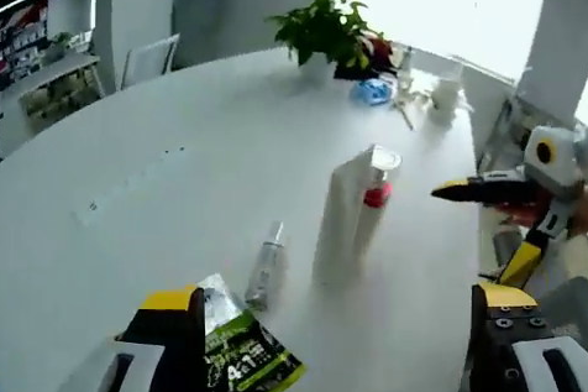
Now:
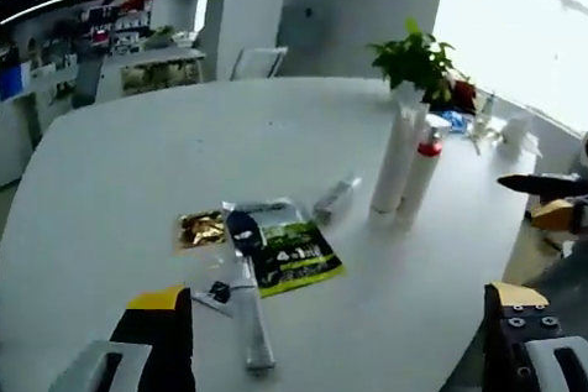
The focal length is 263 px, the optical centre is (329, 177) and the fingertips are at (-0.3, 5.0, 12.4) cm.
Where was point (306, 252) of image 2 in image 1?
[257, 359]
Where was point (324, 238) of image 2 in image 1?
[268, 331]
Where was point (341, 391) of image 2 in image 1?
out of view
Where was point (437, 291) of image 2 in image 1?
[412, 353]
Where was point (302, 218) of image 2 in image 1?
[235, 308]
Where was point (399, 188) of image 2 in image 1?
[345, 250]
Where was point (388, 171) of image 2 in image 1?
[330, 231]
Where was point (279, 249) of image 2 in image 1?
[226, 364]
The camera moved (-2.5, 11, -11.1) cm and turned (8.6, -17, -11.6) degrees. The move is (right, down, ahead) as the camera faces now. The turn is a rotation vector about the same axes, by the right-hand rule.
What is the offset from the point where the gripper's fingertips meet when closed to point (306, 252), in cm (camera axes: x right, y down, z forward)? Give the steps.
Match in image 1: (257, 359)
Lens distortion: too large to triangulate
Estimated depth ≈ 31.0 cm
Right of the camera ≈ -2.8 cm
Down from the camera ≈ 9.2 cm
From the fingertips = (right, down, depth) − fingertips = (-2.8, 9.2, 31.0) − (-0.3, 5.0, 12.4) = (-2.5, 4.2, 18.6) cm
Would closing now pinch that exact spot? no
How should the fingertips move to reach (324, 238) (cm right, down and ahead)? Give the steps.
Match in image 1: (268, 331)
Lens distortion: too large to triangulate
Estimated depth ≈ 33.9 cm
Right of the camera = (x − centre x) × depth ÷ focal length = (324 − 329) × 33.9 ÷ 263 = -0.6 cm
Down from the camera = (y − centre y) × depth ÷ focal length = (238 − 177) × 33.9 ÷ 263 = 7.9 cm
From the fingertips = (right, down, depth) − fingertips = (-0.6, 7.9, 33.9) − (-0.3, 5.0, 12.4) = (-0.3, 2.9, 21.5) cm
Would closing now pinch that exact spot? no
